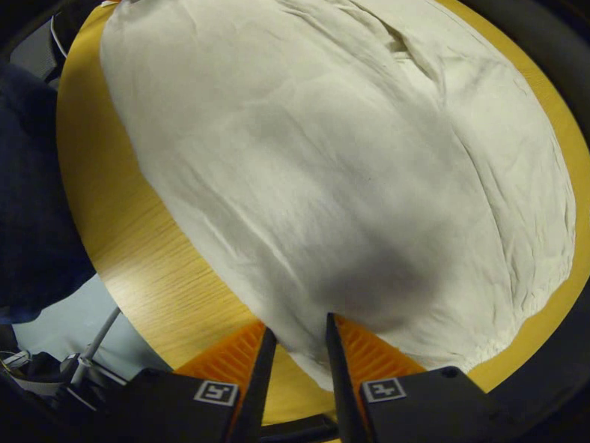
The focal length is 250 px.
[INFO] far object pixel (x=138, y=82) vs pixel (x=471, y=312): Pixel (x=471, y=312).
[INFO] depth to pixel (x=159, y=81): 12.0 cm.
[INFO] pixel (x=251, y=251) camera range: 13.2 cm.
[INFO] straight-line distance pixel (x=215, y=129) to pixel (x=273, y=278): 10.5 cm.
